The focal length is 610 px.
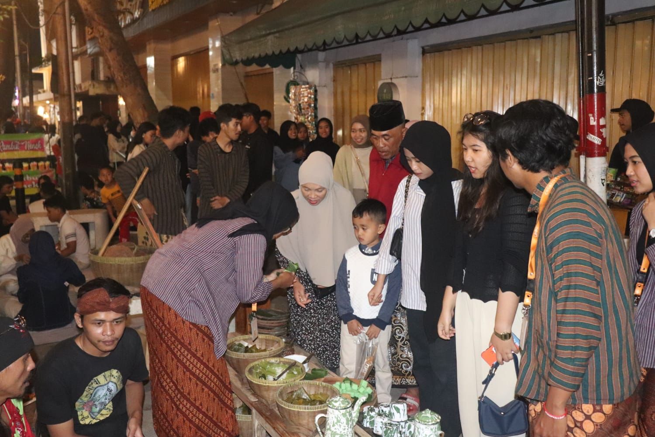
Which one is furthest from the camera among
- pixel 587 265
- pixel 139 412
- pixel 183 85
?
pixel 183 85

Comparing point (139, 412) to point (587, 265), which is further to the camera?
point (139, 412)

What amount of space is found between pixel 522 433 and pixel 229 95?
461 inches

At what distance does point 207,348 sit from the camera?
3037 mm

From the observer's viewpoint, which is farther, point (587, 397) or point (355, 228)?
point (355, 228)

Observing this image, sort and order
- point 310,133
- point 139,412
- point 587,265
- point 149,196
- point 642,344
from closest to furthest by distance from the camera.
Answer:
point 587,265, point 642,344, point 139,412, point 149,196, point 310,133

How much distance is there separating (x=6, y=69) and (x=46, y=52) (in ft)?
19.9

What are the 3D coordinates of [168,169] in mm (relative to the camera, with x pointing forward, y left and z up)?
(5000, 1305, 400)

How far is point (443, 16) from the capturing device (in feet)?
18.0

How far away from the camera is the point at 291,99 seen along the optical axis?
969cm

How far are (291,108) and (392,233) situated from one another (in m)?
6.62

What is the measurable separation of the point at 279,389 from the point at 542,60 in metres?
4.34

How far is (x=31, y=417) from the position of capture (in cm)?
395

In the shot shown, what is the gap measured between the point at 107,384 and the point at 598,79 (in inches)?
128

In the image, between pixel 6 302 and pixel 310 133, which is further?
pixel 310 133

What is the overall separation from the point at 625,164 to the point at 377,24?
2.63m

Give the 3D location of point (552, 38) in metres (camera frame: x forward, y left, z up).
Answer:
(5.76, -2.13, 1.71)

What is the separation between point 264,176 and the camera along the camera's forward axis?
22.9 ft

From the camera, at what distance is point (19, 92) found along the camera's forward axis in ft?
57.7

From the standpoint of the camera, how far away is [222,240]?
300cm

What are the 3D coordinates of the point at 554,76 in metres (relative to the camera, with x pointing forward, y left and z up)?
(5.79, -2.16, 1.35)

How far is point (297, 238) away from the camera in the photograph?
4.29 m

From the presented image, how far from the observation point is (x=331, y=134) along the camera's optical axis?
7852 mm
